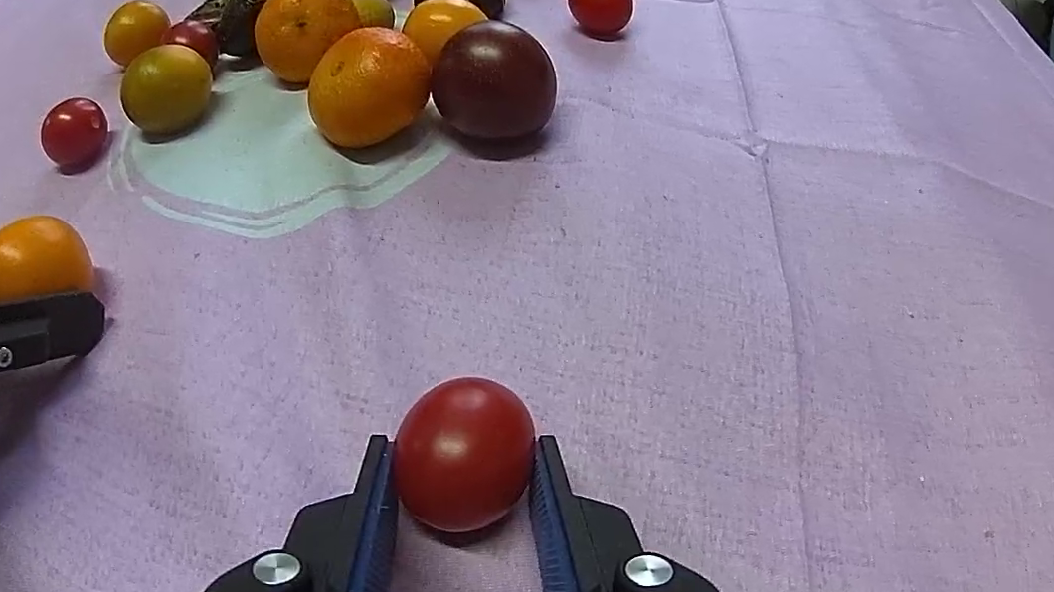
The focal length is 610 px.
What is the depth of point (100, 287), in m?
0.17
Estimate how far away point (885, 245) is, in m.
0.16
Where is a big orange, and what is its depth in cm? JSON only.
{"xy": [369, 82], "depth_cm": 18.5}
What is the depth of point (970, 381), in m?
0.13
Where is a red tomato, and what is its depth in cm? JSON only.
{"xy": [462, 446], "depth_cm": 10.4}
